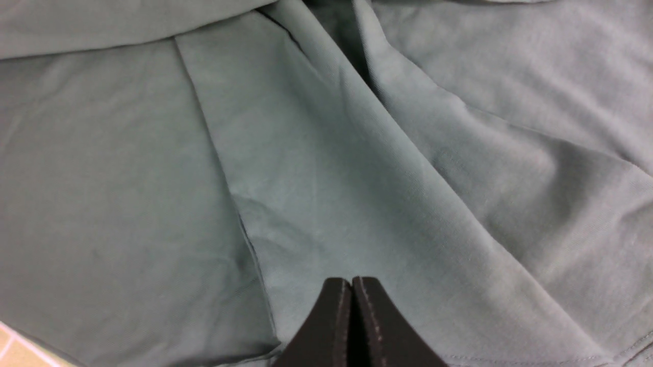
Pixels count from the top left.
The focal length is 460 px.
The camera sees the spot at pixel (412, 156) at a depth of 0.234 m.
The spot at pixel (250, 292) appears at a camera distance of 0.238 m.
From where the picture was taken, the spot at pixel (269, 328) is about 0.232 m away.
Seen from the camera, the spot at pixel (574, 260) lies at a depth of 0.218 m.
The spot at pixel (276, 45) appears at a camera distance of 0.264 m.
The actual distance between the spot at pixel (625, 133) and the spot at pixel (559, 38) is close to 0.060 m.
